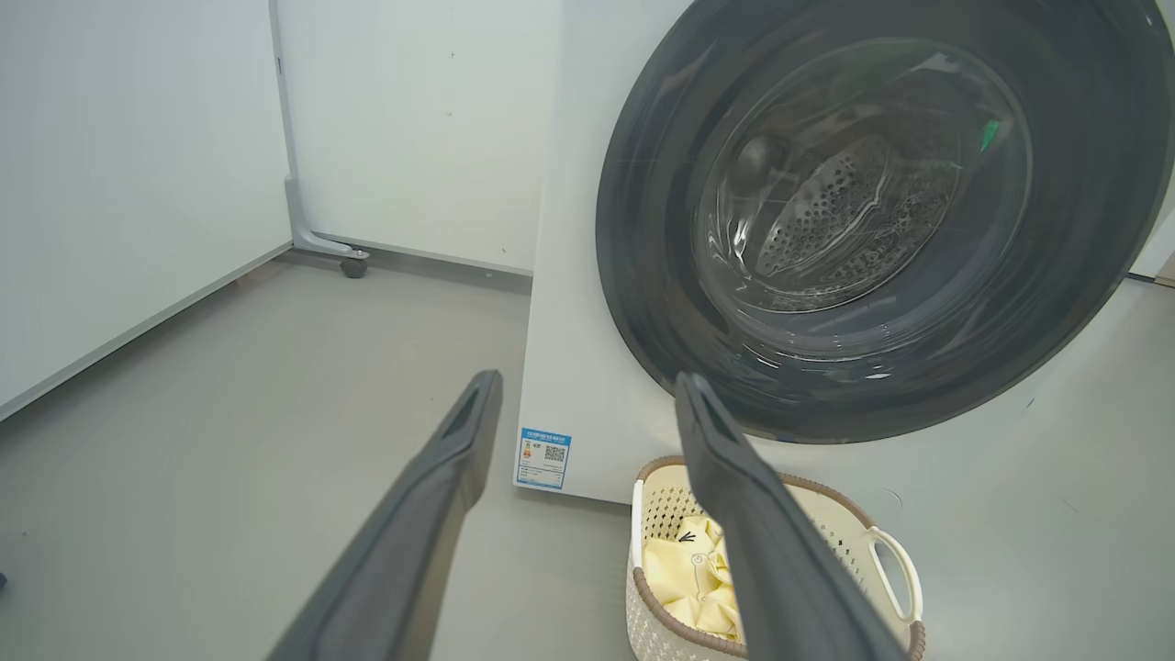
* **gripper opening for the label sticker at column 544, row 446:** 0.063 metres
